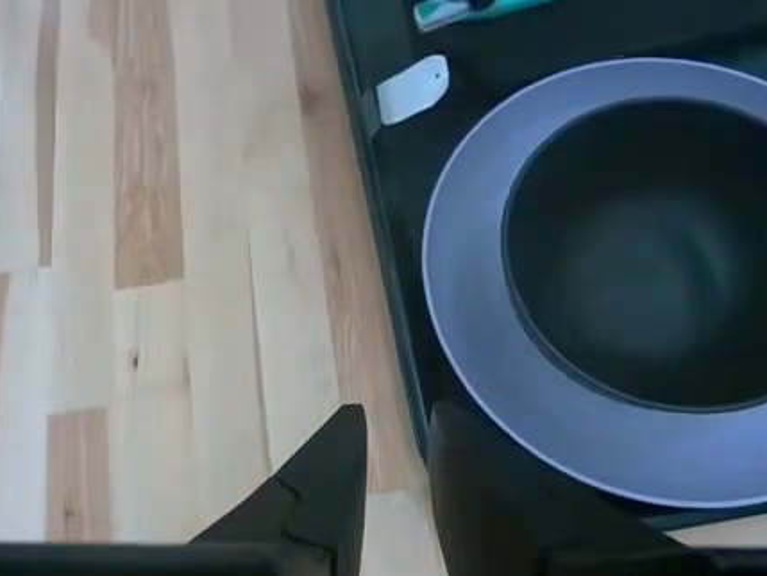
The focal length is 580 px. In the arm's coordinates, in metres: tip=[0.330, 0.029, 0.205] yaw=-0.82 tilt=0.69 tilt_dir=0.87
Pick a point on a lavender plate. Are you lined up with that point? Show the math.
Lavender plate: at (462, 269)
Going straight down, the gripper lands at: (399, 488)
Offset right in the picture ≈ 0.039 m
Offset up in the picture ≈ 0.121 m
Picture right, in the arm's axes = (cos(yaw), sin(yaw)) = (cos(-0.82), sin(-0.82)) = (0.682, -0.731)
Picture up, in the arm's axes = (-sin(yaw), cos(yaw)) = (0.731, 0.682)
Move = offset right × picture right + offset up × picture up = 0.039 × (0.682, -0.731) + 0.121 × (0.731, 0.682) = (0.115, 0.054) m
Target = tip + move = (0.330, 0.029) + (0.115, 0.054) = (0.445, 0.083) m
Distance to move = √(0.115² + 0.054²) = 0.127 m
Lined up (within 0.02 m)? 0.127 ≥ 0.02, so no
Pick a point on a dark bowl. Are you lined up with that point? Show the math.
Dark bowl: at (678, 233)
Going straight down, the gripper lands at: (399, 488)
Offset right in the picture ≈ 0.151 m
Offset up in the picture ≈ 0.127 m
Picture right, in the arm's axes = (cos(yaw), sin(yaw)) = (cos(-0.82), sin(-0.82)) = (0.682, -0.731)
Picture up, in the arm's axes = (-sin(yaw), cos(yaw)) = (0.731, 0.682)
Move = offset right × picture right + offset up × picture up = 0.151 × (0.682, -0.731) + 0.127 × (0.731, 0.682) = (0.196, -0.024) m
Target = tip + move = (0.330, 0.029) + (0.196, -0.024) = (0.526, 0.005) m
Distance to move = √(0.196² + (-0.024)²) = 0.197 m
Lined up (within 0.02 m)? 0.197 ≥ 0.02, so no
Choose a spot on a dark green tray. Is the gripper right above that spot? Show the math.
Dark green tray: at (381, 269)
Going straight down, the gripper lands at: (399, 488)
Offset right in the picture ≈ -0.007 m
Offset up in the picture ≈ 0.123 m
Picture right, in the arm's axes = (cos(yaw), sin(yaw)) = (cos(-0.82), sin(-0.82)) = (0.682, -0.731)
Picture up, in the arm's axes = (-sin(yaw), cos(yaw)) = (0.731, 0.682)
Move = offset right × picture right + offset up × picture up = -0.007 × (0.682, -0.731) + 0.123 × (0.731, 0.682) = (0.085, 0.089) m
Target = tip + move = (0.330, 0.029) + (0.085, 0.089) = (0.415, 0.118) m
Distance to move = √(0.085² + 0.089²) = 0.123 m
Lined up (within 0.02 m)? 0.123 ≥ 0.02, so no
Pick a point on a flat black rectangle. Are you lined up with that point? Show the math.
Flat black rectangle: at (606, 27)
Going straight down, the gripper lands at: (399, 488)
Offset right in the picture ≈ 0.146 m
Offset up in the picture ≈ 0.294 m
Picture right, in the arm's axes = (cos(yaw), sin(yaw)) = (cos(-0.82), sin(-0.82)) = (0.682, -0.731)
Picture up, in the arm's axes = (-sin(yaw), cos(yaw)) = (0.731, 0.682)
Move = offset right × picture right + offset up × picture up = 0.146 × (0.682, -0.731) + 0.294 × (0.731, 0.682) = (0.314, 0.094) m
Target = tip + move = (0.330, 0.029) + (0.314, 0.094) = (0.644, 0.123) m
Distance to move = √(0.314² + 0.094²) = 0.328 m
Lined up (within 0.02 m)? 0.328 ≥ 0.02, so no
